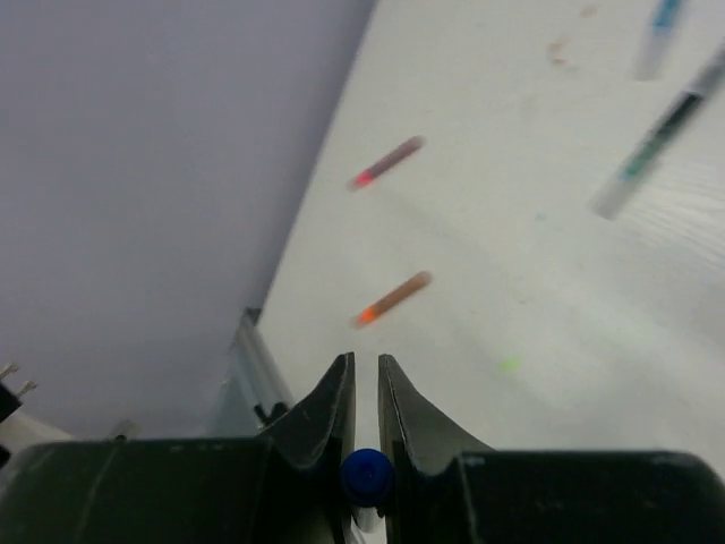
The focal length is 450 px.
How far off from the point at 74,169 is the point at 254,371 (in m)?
0.35

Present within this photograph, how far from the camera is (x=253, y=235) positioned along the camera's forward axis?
667 mm

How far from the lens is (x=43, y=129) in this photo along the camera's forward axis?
0.48 m

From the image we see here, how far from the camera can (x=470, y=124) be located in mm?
388

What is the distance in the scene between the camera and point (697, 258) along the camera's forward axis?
0.24m

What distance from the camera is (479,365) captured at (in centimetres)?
35.1

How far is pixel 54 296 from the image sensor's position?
57.4cm

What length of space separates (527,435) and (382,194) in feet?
0.92

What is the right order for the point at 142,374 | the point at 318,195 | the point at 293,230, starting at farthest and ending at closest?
1. the point at 142,374
2. the point at 293,230
3. the point at 318,195

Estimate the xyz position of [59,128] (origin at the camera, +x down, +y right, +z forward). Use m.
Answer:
(-0.167, -0.345, 0.487)

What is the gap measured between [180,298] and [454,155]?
46.8 centimetres

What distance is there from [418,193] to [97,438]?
66.0 centimetres

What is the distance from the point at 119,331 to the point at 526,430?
58.1 cm

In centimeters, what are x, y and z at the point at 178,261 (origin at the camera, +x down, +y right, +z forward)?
(-2.6, -27.5, 63.2)

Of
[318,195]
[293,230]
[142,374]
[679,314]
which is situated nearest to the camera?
[679,314]

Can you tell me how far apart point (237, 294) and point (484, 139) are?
0.48 metres

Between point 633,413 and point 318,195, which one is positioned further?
point 318,195

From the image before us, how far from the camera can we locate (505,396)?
1.077 ft

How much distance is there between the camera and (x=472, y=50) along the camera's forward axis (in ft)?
1.30

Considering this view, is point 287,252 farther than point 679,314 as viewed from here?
Yes

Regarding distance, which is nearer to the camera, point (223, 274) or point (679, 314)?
point (679, 314)

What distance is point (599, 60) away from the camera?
299 mm

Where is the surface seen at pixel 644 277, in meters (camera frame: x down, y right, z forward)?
(-0.001, 0.162, 0.262)
